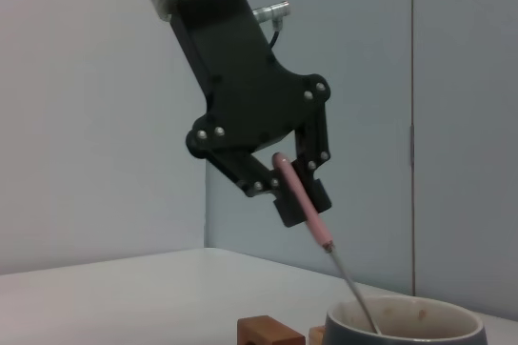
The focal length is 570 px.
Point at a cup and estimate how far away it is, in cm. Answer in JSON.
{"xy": [410, 321], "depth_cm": 32.0}
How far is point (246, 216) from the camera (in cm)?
88.4
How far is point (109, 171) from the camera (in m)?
0.84
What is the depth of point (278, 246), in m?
0.83
